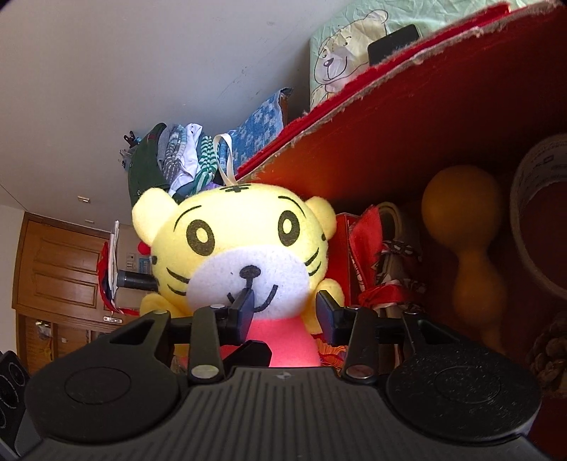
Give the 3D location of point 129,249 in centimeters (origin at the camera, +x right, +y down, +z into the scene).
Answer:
(-66.2, 8.3, 99.0)

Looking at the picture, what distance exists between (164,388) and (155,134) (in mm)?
634

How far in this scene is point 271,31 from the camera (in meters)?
0.408

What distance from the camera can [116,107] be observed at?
591 mm

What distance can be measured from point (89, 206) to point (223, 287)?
179.2 centimetres

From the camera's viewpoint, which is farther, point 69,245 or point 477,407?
point 69,245

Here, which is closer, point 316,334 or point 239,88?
point 316,334

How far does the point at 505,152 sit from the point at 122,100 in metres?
0.806

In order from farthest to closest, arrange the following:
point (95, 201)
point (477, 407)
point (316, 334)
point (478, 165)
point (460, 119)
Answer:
point (95, 201)
point (316, 334)
point (478, 165)
point (460, 119)
point (477, 407)

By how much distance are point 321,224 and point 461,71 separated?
0.424ft

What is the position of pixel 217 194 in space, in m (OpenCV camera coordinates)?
(-0.042, -0.022, 0.160)

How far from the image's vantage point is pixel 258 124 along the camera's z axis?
1.675 feet

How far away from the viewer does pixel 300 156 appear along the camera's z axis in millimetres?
144

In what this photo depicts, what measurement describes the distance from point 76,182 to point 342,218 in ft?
4.713

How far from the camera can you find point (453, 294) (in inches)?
5.29

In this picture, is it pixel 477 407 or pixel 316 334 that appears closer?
pixel 477 407

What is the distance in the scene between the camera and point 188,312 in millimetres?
140

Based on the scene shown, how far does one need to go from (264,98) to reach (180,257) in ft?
1.888

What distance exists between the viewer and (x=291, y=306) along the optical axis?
6.02 inches

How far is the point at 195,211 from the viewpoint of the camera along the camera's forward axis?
150mm

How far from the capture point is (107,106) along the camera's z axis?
22.89 inches

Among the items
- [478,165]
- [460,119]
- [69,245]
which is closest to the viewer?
[460,119]

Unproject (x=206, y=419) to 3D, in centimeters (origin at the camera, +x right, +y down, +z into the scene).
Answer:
(-1.5, 3.7, 4.0)
